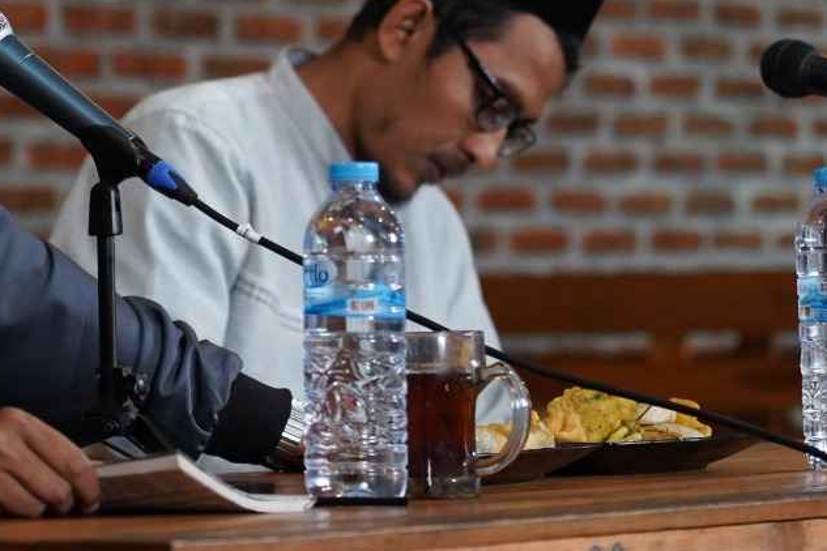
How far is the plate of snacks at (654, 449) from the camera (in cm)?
451.4
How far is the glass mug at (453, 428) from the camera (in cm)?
381.9
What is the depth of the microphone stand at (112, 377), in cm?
392.0
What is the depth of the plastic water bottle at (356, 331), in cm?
374.9
